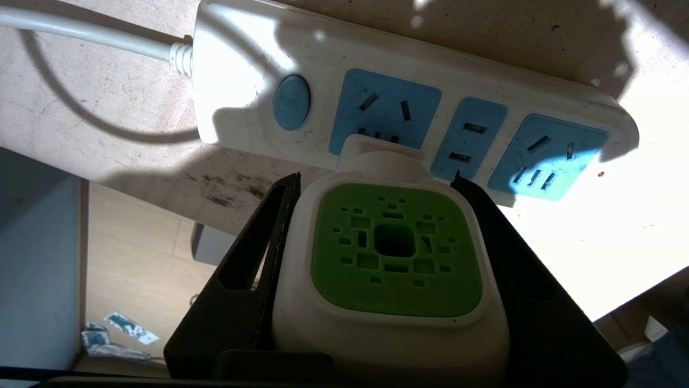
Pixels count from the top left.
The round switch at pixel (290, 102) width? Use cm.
1.4 cm
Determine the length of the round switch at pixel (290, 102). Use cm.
close to 2.1 cm
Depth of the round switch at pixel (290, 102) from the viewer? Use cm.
Roughly 12.7 cm.
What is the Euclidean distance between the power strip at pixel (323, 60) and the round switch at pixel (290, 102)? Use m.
Just about 0.019 m.
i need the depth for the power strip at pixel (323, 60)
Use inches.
Somewhere near 4.7 in.
